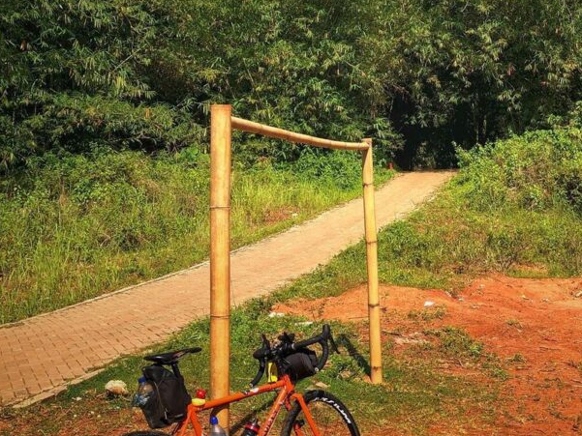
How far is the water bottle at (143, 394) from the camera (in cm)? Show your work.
Edge pixels: (143, 374), (134, 406)
Real size ≈ 13.1 cm
Size in pixels = √((143 - 134)² + (406 - 374)²) = 33 px
Focal length ≈ 730 px
Distance from the camera = focal length · real size / size in pixels = 730 · 13.1 / 33 = 289.8 cm
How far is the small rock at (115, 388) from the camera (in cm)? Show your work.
Edge pixels: (104, 388), (127, 388)
Real size ≈ 17.5 cm
Size in pixels = 127 - 104 = 23 px
Distance from the camera = focal length · real size / size in pixels = 730 · 17.5 / 23 = 555.4 cm
